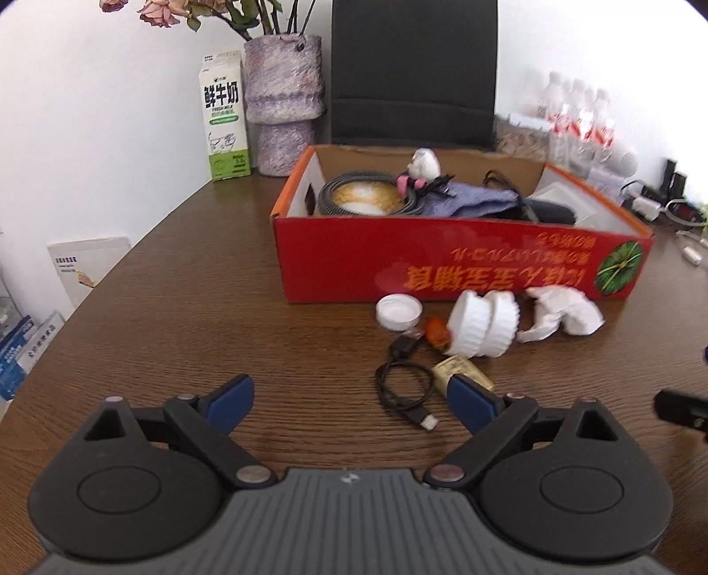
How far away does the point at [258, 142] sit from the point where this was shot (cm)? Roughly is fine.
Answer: Roughly 51 cm.
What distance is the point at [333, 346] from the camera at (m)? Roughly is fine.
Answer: Roughly 0.21 m.
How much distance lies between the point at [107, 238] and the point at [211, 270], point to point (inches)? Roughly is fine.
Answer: Roughly 28 in.
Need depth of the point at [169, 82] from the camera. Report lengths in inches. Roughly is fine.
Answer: Roughly 20 in.
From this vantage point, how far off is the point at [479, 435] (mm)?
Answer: Roughly 74 mm.
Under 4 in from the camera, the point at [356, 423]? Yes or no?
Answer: No.
